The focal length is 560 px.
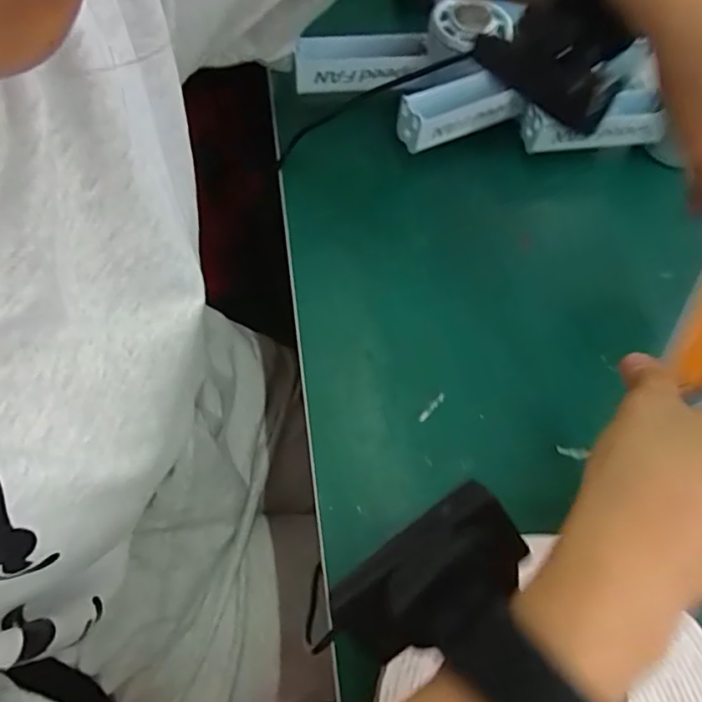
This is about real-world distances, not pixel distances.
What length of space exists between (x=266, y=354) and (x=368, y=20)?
0.308 m

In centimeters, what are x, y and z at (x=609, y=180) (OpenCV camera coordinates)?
(19.0, -12.5, 41.2)

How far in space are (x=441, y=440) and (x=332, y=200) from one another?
17.4 cm

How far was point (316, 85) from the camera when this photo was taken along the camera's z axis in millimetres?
399

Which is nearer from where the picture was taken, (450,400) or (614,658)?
(614,658)

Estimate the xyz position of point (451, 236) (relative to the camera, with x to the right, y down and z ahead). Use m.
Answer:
(0.069, -0.079, 0.384)

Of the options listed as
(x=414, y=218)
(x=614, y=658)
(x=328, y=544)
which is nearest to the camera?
(x=614, y=658)

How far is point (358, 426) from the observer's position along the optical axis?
31.4 centimetres

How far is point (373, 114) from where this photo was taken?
0.389 m

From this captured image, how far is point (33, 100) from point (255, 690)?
1.339ft

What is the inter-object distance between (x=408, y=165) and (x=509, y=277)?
0.350 ft

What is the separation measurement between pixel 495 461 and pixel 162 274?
19.8cm

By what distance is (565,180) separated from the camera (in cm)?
40.7

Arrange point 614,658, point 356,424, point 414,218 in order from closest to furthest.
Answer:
point 614,658 → point 356,424 → point 414,218

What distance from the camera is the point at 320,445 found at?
30.6 centimetres

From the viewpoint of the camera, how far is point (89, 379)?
20.6 centimetres

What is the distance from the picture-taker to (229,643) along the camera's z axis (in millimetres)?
411

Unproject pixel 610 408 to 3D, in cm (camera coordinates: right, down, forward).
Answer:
(15.2, 3.4, 32.8)

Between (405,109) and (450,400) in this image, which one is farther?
(405,109)

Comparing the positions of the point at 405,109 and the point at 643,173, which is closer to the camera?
the point at 405,109

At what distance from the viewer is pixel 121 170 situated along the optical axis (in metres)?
0.217

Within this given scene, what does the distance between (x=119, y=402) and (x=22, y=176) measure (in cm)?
8.6

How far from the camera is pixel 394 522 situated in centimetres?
29.0
